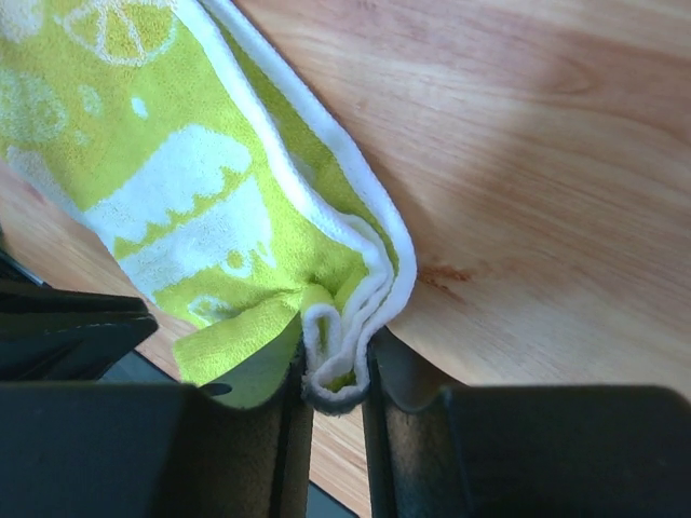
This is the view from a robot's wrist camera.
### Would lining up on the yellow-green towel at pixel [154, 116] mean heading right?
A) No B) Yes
A

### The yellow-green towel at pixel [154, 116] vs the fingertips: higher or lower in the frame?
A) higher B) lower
A

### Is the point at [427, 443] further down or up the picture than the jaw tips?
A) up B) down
B

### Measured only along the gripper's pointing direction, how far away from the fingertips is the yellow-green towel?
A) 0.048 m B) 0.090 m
A

